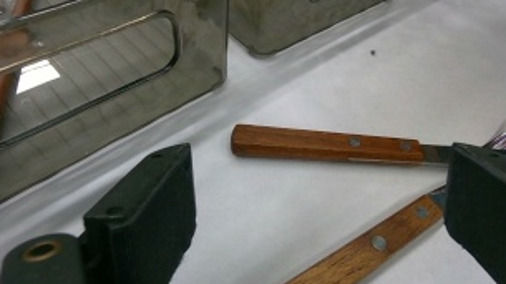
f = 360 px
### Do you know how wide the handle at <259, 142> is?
1.5 centimeters

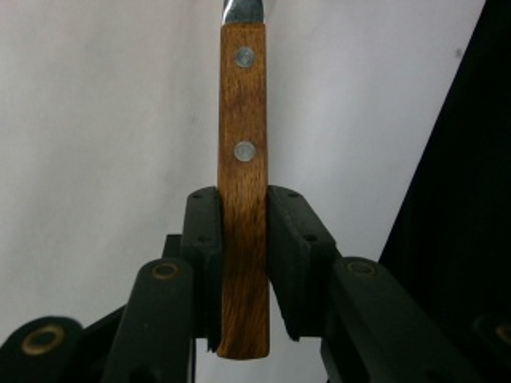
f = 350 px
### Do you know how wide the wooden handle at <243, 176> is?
1.2 centimeters

